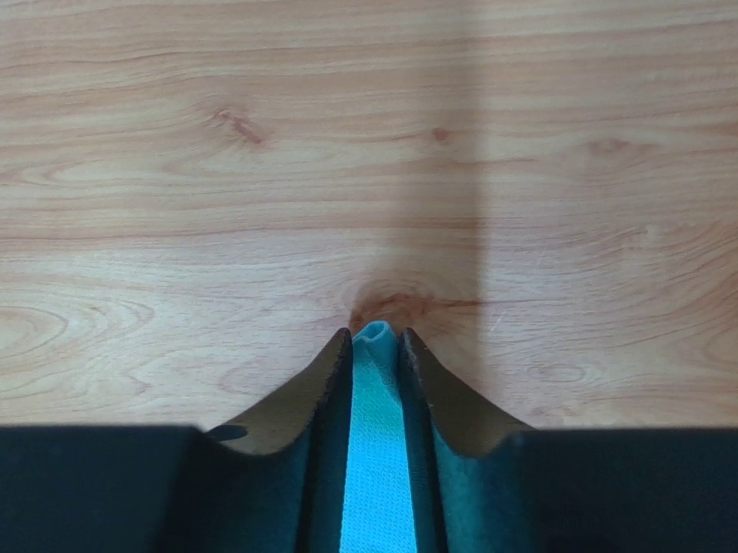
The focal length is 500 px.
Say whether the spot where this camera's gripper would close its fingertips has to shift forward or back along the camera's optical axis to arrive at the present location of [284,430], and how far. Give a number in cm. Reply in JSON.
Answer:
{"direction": "back", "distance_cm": 7.4}

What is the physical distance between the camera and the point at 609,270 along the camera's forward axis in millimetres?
139

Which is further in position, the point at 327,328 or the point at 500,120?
the point at 327,328

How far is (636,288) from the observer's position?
0.140m

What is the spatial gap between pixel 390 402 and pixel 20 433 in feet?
0.410

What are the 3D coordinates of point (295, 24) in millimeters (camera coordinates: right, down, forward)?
(-20, -68, 133)

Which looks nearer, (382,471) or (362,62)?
(362,62)

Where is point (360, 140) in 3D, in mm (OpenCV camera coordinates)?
(-2, -38, 139)

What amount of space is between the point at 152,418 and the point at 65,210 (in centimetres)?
7.4

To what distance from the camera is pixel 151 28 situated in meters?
0.138

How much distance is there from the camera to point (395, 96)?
135 mm

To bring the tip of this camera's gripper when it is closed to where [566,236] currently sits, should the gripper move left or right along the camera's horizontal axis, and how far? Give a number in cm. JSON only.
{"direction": "right", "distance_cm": 5.3}

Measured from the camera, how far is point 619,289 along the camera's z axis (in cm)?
14.0

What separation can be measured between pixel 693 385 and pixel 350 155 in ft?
0.400

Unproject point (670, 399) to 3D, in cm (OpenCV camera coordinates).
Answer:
(9.1, 3.7, 14.6)

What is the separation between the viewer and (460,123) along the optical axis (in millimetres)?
135

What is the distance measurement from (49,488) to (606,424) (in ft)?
0.509

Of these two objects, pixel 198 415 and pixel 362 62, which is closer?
pixel 362 62

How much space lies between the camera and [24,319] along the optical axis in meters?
0.168

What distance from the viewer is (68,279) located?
0.531 feet

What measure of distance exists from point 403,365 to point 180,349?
8.0 centimetres

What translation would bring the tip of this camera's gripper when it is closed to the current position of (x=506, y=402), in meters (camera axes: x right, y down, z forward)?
(0.040, 0.023, 0.004)

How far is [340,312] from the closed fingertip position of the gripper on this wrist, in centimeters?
1.3

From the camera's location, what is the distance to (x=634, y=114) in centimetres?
12.8

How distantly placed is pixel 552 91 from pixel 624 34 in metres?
0.022
